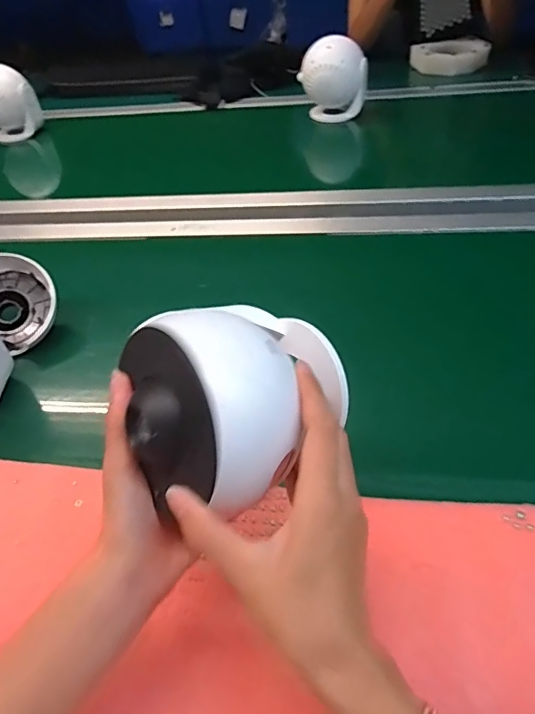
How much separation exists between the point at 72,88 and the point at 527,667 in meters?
1.326

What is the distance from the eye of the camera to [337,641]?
221 mm

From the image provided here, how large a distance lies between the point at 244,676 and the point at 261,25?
2.813 metres

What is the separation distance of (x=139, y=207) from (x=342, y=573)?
0.677m

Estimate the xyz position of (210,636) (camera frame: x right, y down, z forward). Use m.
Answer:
(-0.036, 0.176, 0.319)

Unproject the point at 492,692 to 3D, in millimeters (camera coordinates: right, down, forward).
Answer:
(129, 193, 290)

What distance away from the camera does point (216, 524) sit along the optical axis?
0.244m

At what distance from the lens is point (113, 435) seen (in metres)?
0.282

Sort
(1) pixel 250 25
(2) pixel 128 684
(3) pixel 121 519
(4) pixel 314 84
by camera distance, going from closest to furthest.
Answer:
(3) pixel 121 519 < (2) pixel 128 684 < (4) pixel 314 84 < (1) pixel 250 25

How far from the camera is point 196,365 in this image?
0.792 ft

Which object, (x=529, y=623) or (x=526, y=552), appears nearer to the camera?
(x=529, y=623)

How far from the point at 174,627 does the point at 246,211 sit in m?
0.569

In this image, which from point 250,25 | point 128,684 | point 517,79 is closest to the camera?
point 128,684

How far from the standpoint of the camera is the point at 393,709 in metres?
0.212

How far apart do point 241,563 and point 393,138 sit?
1.196m

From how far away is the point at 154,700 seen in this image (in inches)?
11.92

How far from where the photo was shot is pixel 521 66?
1.064m

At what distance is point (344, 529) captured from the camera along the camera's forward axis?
0.245 meters

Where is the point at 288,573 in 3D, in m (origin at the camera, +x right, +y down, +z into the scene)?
(0.010, 0.099, 0.230)

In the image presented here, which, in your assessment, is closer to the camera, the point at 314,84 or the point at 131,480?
the point at 131,480

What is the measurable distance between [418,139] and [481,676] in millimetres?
1177

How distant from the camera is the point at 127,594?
27.1cm

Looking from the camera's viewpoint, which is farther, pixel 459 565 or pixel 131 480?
pixel 459 565
